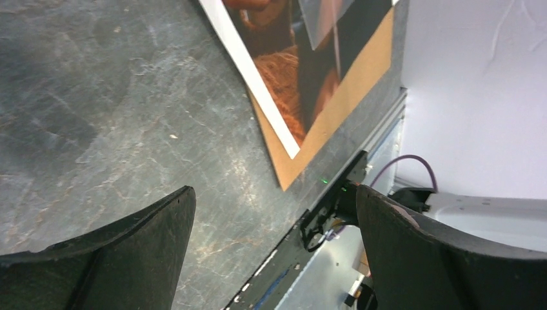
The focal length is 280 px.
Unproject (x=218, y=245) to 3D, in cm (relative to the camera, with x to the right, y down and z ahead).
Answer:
(-5.9, 9.0, 27.9)

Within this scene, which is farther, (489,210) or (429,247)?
(489,210)

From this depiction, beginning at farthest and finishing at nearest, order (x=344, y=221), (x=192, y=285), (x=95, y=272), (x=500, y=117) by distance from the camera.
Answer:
(x=500, y=117) → (x=344, y=221) → (x=192, y=285) → (x=95, y=272)

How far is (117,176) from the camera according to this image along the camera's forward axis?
17.7 centimetres

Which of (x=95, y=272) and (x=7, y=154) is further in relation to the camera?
(x=7, y=154)

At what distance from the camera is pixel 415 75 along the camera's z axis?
1.885 ft

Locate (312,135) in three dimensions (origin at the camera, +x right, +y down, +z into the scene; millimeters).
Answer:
(42, -25, 343)

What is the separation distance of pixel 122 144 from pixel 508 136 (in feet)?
2.150

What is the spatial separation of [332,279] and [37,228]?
58.2 cm

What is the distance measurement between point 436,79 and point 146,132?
56.6cm

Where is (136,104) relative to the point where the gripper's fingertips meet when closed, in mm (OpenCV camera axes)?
(-86, -51, 23)

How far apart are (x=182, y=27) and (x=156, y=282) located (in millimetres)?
151

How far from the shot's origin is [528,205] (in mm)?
315

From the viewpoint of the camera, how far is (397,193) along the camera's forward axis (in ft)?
1.389

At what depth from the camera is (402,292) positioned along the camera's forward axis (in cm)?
9.3

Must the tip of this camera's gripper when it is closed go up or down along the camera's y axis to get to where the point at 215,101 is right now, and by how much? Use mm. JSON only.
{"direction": "up", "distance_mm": 62}

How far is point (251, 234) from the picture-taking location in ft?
1.046

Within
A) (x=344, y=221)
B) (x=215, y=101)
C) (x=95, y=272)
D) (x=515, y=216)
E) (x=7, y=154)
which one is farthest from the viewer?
(x=344, y=221)

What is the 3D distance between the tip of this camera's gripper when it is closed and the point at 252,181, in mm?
141

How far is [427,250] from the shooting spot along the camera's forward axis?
0.077m

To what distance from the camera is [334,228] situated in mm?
517

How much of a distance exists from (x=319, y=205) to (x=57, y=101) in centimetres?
35.7

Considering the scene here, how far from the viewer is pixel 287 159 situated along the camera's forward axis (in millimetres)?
317

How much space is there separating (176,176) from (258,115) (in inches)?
3.62

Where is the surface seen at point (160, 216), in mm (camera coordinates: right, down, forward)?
(-44, 22, 104)

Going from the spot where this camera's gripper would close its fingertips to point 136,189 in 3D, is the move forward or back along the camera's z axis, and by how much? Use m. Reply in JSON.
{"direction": "forward", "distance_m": 0.041}

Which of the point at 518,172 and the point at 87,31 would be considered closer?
the point at 87,31
